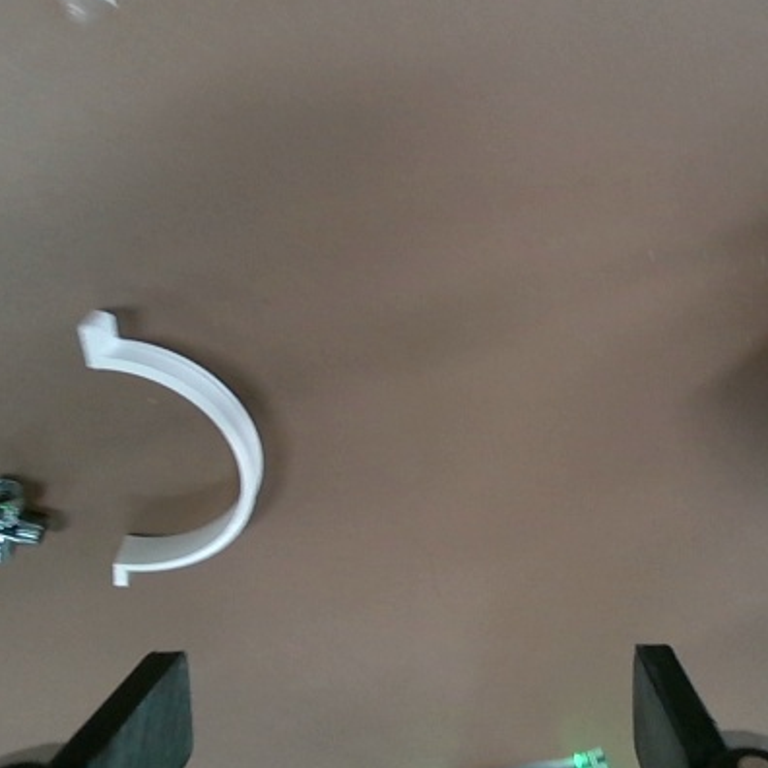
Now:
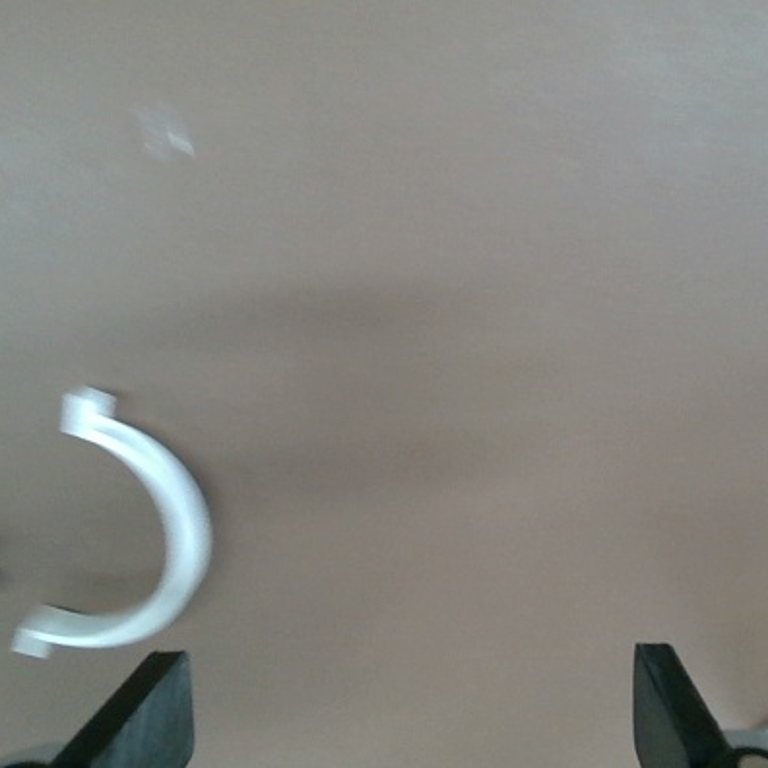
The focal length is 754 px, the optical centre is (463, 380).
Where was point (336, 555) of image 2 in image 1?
[400, 432]
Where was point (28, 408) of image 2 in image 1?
[29, 345]
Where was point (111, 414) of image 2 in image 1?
[120, 333]
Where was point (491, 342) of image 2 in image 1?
[529, 165]
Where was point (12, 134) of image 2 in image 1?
out of view
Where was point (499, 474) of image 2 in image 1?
[561, 313]
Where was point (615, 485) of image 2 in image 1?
[693, 301]
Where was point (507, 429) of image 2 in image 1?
[562, 263]
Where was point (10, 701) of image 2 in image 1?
[111, 626]
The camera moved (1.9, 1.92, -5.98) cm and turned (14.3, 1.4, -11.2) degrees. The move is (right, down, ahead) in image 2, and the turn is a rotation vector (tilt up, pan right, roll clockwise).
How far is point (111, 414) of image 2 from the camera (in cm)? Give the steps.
Same point in image 1: (120, 333)
Lens distortion: small
Without the rotation = (120, 333) rotated by (-14.3, -1.4, 11.2) degrees = (93, 453)
Disparity in y = 453 - 414 = 39 px
Pixels from centre = 453 - 380 = 73 px
Depth = (focal length · move down - pixels from centre · move ahead) / disparity = (754 · 1.92 - 73 · (-5.98)) / 39 = (1447.68 - (-436.54)) / 39 = 1884.22 / 39 = 48.3 cm
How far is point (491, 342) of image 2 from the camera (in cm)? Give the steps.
Same point in image 1: (529, 165)
Lens distortion: small
Without the rotation = (529, 165) rotated by (-14.3, -1.4, 11.2) degrees = (529, 372)
Disparity in x = 529 - 491 = 38 px
Pixels from centre = 529 - 463 = 66 px
Depth = (focal length · move right - pixels from centre · move ahead) / disparity = (754 · 1.9 - 66 · (-5.98)) / 38 = (1432.6 - (-394.68)) / 38 = 1827.28 / 38 = 48.1 cm
